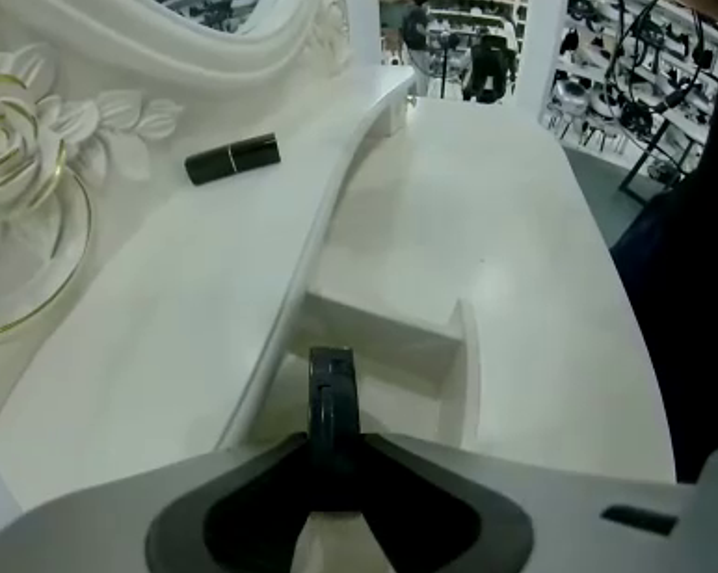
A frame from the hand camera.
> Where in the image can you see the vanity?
510,255
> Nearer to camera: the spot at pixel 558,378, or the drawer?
The drawer
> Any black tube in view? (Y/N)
Y
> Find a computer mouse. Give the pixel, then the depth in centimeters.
I don't see the computer mouse anywhere in the frame.
